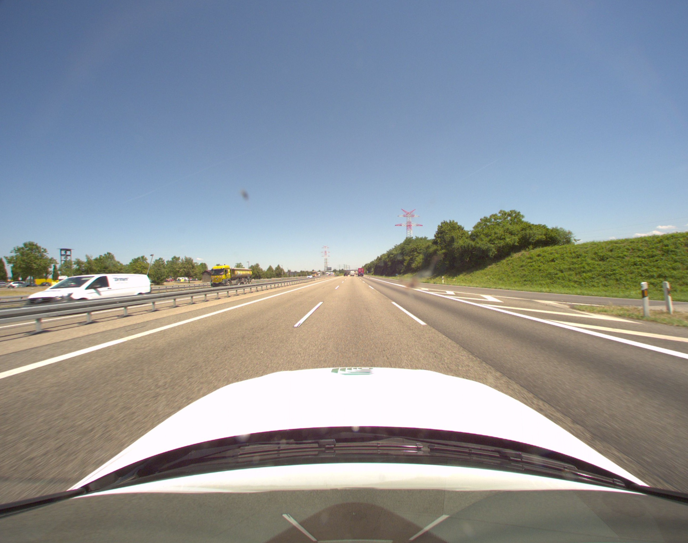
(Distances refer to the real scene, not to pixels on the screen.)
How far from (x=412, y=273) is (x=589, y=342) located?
192 feet

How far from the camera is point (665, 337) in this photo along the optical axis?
5.84 m

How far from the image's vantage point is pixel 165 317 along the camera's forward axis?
30.1 feet

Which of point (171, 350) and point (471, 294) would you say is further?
point (471, 294)

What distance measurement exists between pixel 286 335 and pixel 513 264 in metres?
31.9

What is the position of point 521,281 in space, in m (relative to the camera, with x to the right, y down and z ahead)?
(17.36, 1.15, 25.93)

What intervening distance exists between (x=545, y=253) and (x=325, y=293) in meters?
24.8

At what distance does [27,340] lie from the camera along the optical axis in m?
6.23

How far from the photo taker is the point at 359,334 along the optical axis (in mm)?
6461

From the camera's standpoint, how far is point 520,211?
4020 cm

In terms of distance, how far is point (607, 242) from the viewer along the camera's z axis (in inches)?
934

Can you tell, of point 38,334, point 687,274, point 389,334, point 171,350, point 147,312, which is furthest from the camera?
point 687,274

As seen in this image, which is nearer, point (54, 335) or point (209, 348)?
point (209, 348)

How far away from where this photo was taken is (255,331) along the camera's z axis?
6904 millimetres

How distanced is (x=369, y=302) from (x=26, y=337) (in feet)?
38.1

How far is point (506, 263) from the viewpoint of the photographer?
31.7 m

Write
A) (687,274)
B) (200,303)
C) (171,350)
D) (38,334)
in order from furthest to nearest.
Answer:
(687,274) → (200,303) → (38,334) → (171,350)

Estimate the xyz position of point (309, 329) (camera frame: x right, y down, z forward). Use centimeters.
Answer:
(-107, 162, 703)

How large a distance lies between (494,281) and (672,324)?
2334cm

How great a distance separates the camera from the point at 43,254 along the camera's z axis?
56150mm

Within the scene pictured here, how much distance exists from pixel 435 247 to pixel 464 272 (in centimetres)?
1364

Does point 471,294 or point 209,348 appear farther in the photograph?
point 471,294

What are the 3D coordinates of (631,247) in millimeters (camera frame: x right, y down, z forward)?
(22637, -1759, 20609)
